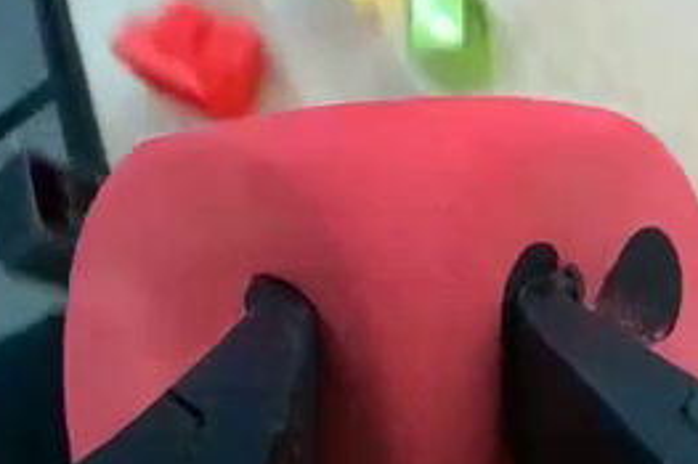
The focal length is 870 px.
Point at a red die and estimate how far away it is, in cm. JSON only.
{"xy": [189, 49], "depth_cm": 35.2}
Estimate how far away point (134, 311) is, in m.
0.125
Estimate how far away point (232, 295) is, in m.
0.110
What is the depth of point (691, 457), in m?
0.063
